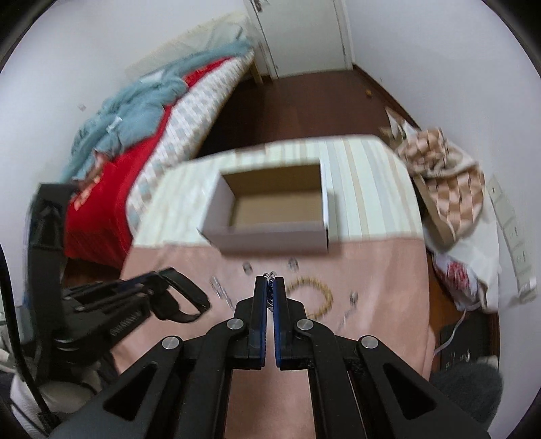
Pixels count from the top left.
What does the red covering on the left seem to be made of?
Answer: It seems to be made of fabric.
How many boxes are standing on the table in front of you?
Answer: There is one box on the table.
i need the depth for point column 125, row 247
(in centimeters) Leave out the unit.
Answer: 51.8
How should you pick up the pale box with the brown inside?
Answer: Pinch one side wall gently
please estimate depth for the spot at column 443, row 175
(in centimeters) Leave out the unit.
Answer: 51.5
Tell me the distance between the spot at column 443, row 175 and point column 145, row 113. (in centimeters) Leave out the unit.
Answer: 114.2
